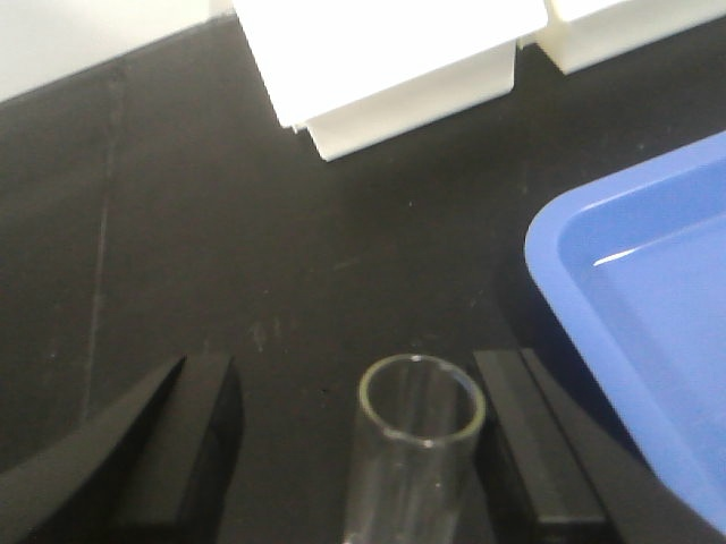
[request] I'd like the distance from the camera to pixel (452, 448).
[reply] Roughly 9.6 centimeters from the viewpoint.
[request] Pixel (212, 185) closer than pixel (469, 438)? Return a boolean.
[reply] False
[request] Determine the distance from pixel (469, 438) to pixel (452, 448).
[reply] It's about 0.4 centimeters.
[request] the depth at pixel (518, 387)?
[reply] The depth is 9.6 centimeters.
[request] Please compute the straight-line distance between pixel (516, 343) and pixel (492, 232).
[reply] 6.7 centimeters or so.
